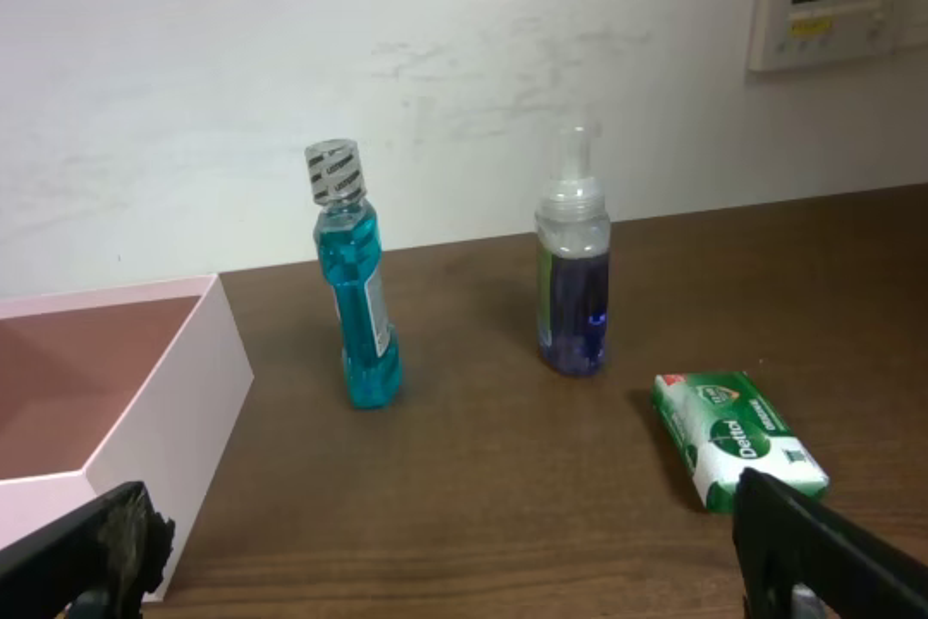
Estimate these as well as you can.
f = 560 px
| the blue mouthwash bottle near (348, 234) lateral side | Left. |
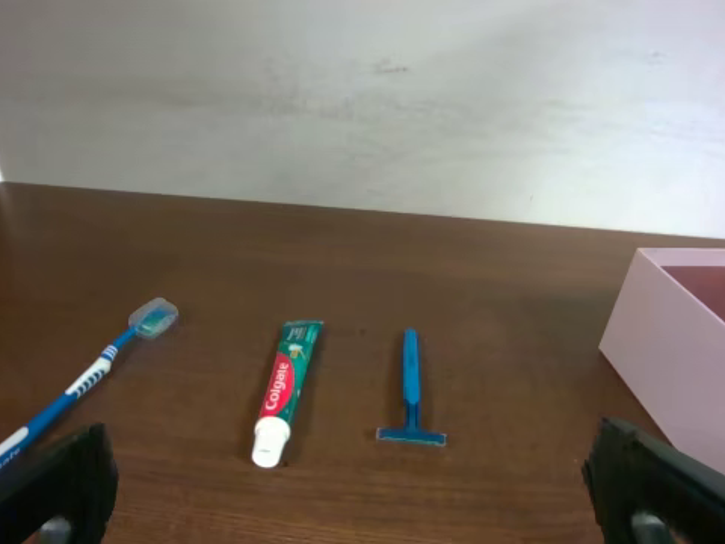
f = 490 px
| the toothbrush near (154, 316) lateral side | Left. |
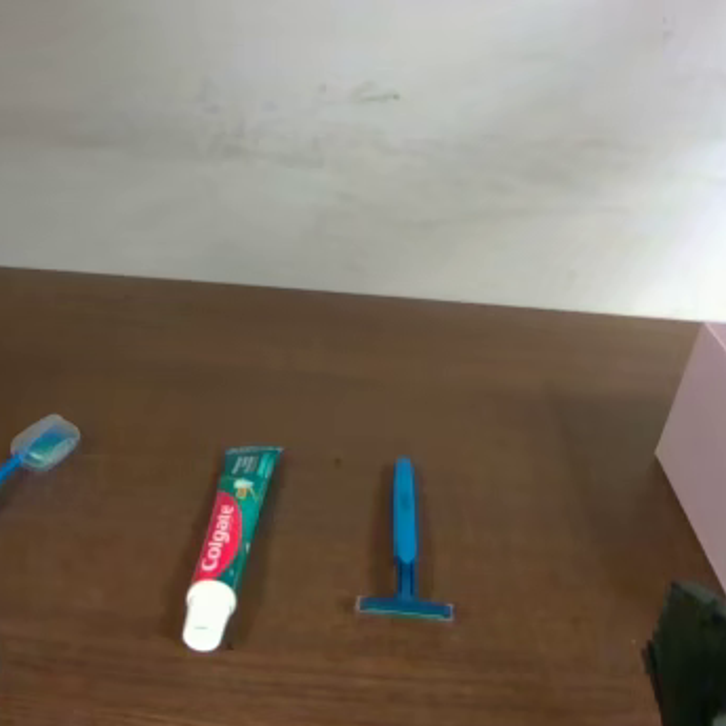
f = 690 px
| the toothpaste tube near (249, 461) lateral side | Left. |
